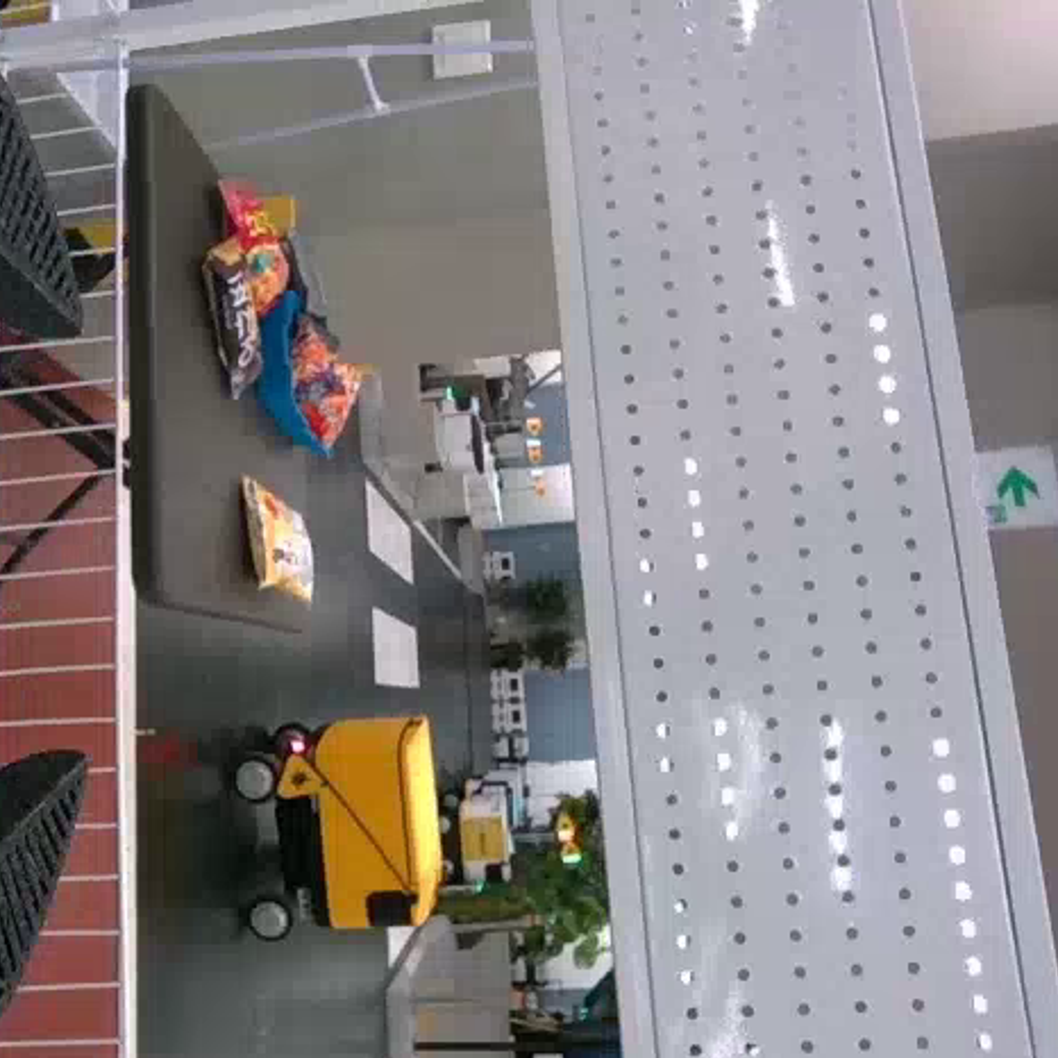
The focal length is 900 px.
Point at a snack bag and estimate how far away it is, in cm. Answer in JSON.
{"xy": [225, 266], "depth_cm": 141.3}
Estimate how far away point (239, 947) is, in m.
3.264
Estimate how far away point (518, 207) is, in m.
1.802
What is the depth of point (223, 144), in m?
1.779
